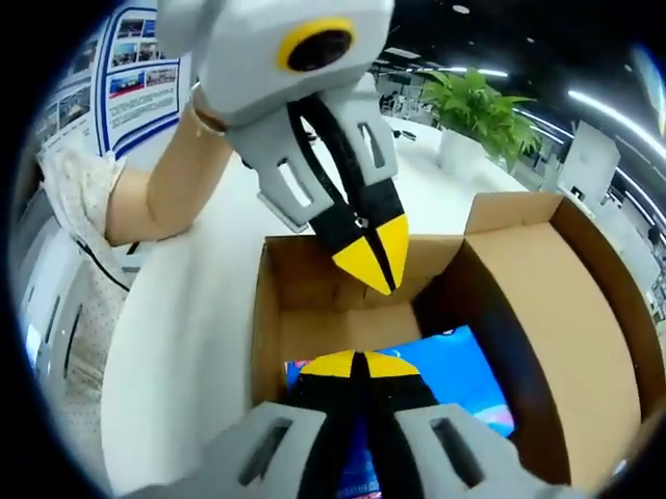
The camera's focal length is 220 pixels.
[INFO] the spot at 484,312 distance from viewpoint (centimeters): 13.8
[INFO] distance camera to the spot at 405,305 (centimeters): 21.2
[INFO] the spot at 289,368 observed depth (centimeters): 11.0
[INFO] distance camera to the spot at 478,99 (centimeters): 38.7
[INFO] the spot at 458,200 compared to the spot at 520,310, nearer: spot at 520,310
